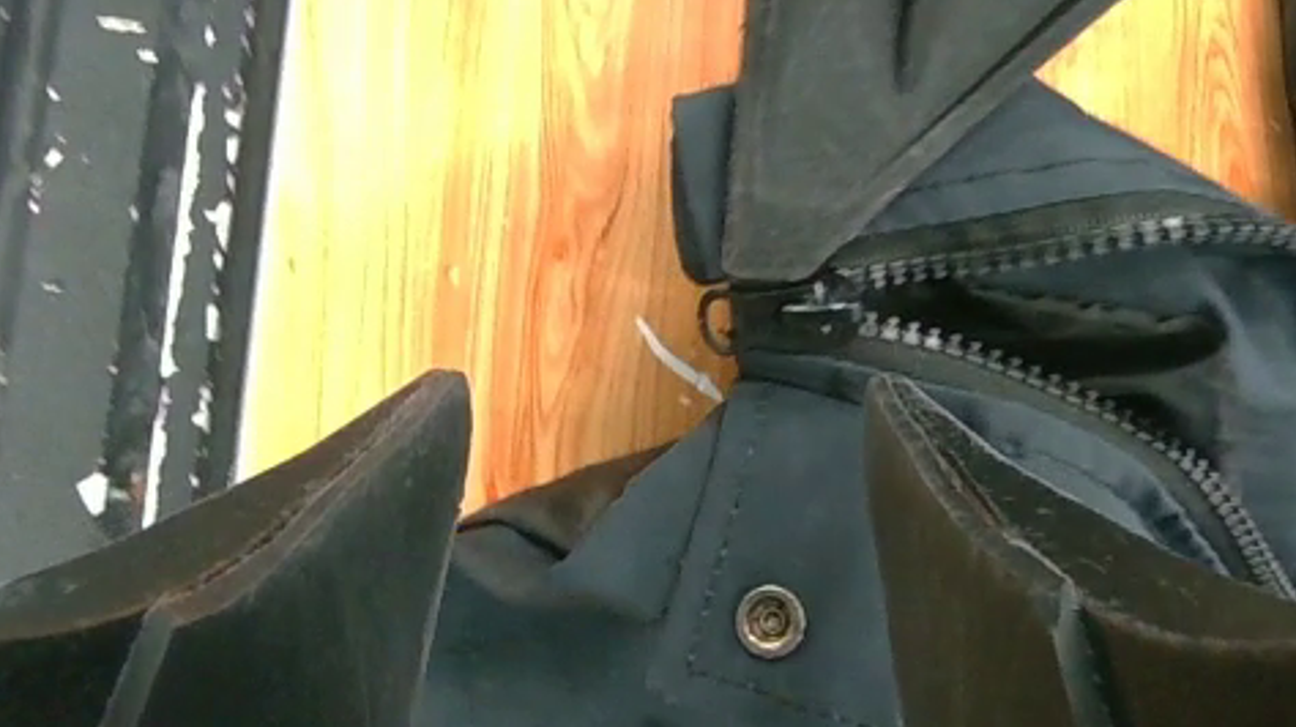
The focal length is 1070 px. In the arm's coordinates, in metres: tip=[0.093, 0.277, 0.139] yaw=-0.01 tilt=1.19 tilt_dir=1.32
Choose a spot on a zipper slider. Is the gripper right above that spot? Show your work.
Zipper slider: pixel (791, 310)
Going straight down, the gripper lands at: (405, 457)
Offset right in the image ~ 0.022 m
Offset up in the image ~ 0.015 m
Image right, in the arm's axes = (cos(yaw), sin(yaw)) = (cos(-0.01), sin(-0.01)) = (1.000, -0.010)
Image up, in the arm's axes = (-sin(yaw), cos(yaw)) = (0.010, 1.000)
Move = offset right * image right + offset up * image up = 0.022 * (1.000, -0.010) + 0.015 * (0.010, 1.000) = (0.022, 0.015) m
New position = tip + move = (0.093, 0.277) + (0.022, 0.015) = (0.115, 0.292) m
Distance to move = sqrt(0.022**2 + 0.015**2) = 0.027 m
Lined up (within 0.02 m)? 0.027 >= 0.02, so no
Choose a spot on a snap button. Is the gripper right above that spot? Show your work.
Snap button: pixel (775, 624)
Going straight down, the gripper lands at: (405, 457)
Offset right in the image ~ 0.030 m
Offset up in the image ~ -0.032 m
Image right, in the arm's axes = (cos(yaw), sin(yaw)) = (cos(-0.01), sin(-0.01)) = (1.000, -0.010)
Image up, in the arm's axes = (-sin(yaw), cos(yaw)) = (0.010, 1.000)
Move = offset right * image right + offset up * image up = 0.030 * (1.000, -0.010) + (-0.032) * (0.010, 1.000) = (0.030, -0.032) m
New position = tip + move = (0.093, 0.277) + (0.030, -0.032) = (0.123, 0.245) m
Distance to move = sqrt(0.030**2 + (-0.032)**2) = 0.044 m
Lined up (within 0.02 m)? 0.044 >= 0.02, so no
